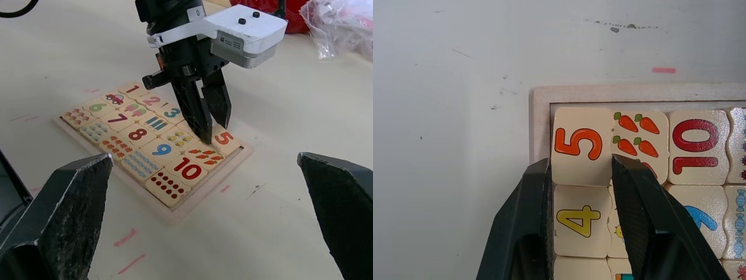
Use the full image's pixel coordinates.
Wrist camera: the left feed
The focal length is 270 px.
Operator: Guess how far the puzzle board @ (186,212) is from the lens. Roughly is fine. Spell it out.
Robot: twenty-three centimetres
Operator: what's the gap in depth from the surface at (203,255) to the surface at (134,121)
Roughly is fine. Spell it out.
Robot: eleven centimetres
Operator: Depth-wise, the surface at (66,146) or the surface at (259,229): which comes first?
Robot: the surface at (259,229)
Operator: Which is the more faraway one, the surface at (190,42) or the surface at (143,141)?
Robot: the surface at (143,141)
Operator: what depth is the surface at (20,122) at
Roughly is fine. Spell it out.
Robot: thirty-one centimetres
